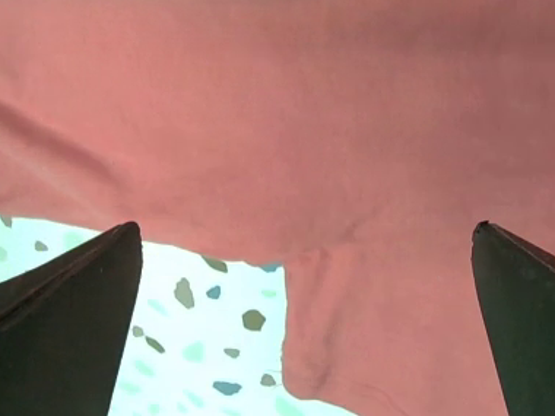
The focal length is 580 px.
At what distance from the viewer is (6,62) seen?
26.9 centimetres

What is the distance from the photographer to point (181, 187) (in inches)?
10.53

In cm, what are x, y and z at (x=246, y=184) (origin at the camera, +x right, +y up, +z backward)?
(-1.3, 1.0, -25.2)

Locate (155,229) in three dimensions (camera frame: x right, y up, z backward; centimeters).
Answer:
(-6.0, -1.0, -28.9)

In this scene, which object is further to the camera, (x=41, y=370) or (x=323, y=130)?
(x=323, y=130)

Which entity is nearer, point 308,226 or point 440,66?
point 440,66

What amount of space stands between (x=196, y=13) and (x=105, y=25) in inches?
1.75

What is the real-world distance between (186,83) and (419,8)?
0.331 feet

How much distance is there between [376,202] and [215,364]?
15.0cm

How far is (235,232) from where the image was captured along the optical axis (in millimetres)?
269

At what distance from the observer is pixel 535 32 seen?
0.174 metres

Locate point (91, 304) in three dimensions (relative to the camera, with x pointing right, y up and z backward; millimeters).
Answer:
(-37, -19, -119)

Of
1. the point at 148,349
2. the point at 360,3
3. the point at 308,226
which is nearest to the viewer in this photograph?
the point at 360,3

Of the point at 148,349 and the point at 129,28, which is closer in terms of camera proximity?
the point at 129,28

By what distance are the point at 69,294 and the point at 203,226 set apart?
16.6cm

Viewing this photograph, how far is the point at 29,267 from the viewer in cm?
34.7

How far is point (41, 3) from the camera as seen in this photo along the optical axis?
24.3cm

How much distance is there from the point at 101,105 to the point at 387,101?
0.131 metres

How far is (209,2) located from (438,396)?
20.4 cm

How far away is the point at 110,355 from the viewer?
13.1 cm

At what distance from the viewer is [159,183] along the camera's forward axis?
10.68 inches

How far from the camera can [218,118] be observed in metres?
0.239

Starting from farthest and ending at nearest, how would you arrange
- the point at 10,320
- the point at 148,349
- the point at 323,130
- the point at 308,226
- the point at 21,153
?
the point at 148,349
the point at 21,153
the point at 308,226
the point at 323,130
the point at 10,320
